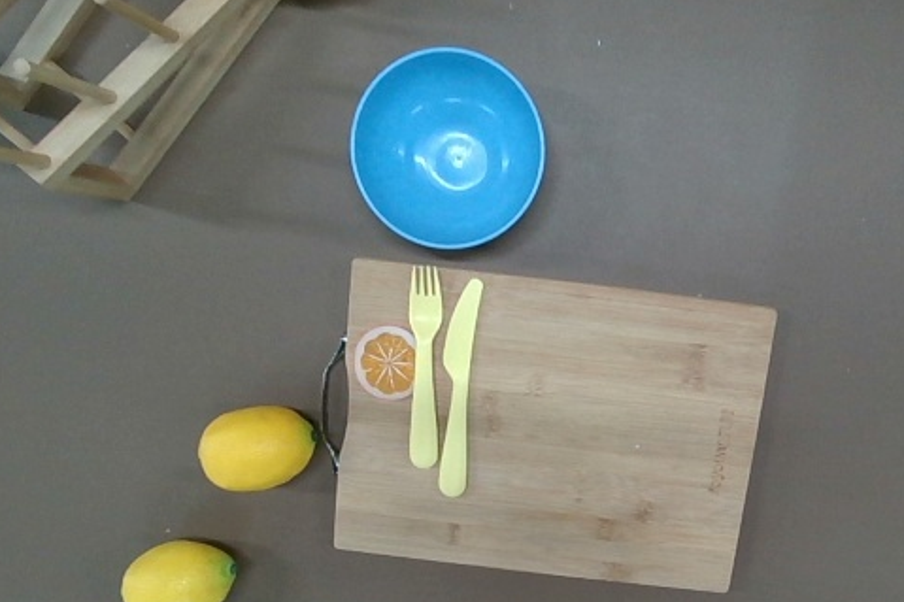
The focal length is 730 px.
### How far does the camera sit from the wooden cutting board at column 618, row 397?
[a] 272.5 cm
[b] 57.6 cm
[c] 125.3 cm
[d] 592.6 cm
b

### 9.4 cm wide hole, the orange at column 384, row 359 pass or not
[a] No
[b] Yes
b

